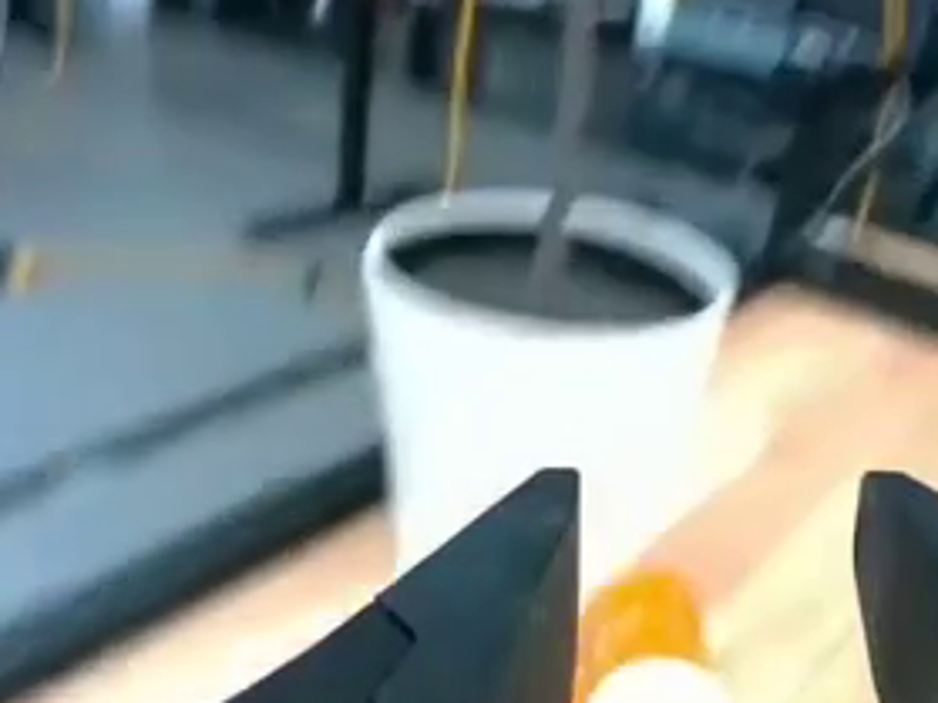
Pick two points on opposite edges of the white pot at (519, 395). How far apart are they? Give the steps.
Real span: about 11.5 cm
Opposite edges: (376, 369), (700, 406)
Span in the image = sqrt((700 - 376)^2 + (406 - 369)^2) = 326 px
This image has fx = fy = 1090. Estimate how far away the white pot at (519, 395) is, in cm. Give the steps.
Depth = focal length * real span / span in the image = 1090 * 11.5 / 326 = 38.5 cm
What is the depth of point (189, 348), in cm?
250.0
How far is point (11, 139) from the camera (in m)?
3.617
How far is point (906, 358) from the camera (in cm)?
72.6
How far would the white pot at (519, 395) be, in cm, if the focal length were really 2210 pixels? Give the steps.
Depth = focal length * real span / span in the image = 2210 * 11.5 / 326 = 78.0 cm
